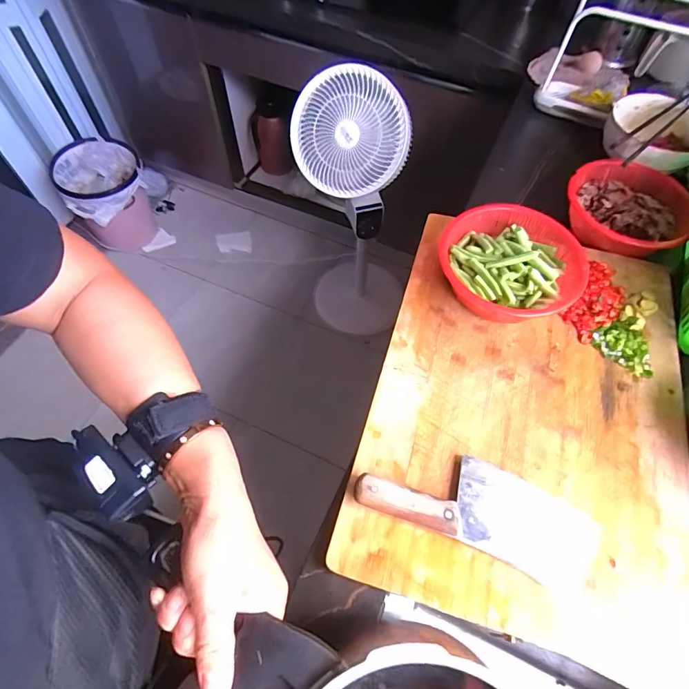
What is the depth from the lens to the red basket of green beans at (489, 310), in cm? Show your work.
Edge pixels: (438, 263), (588, 263)
Real size parallel to the image plane ≈ 19.1 cm
Size in the image = 588 - 438 = 150 px
Focal length ≈ 420 px
Depth = focal length · real size / size in the image = 420 · 19.1 / 150 = 53.5 cm
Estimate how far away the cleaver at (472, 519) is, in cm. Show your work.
Edge pixels: (361, 474), (589, 576)
Real size parallel to the image plane ≈ 24.3 cm
Size in the image = √((589 - 361)² + (576 - 474)²) = 250 px
Depth = focal length · real size / size in the image = 420 · 24.3 / 250 = 40.8 cm
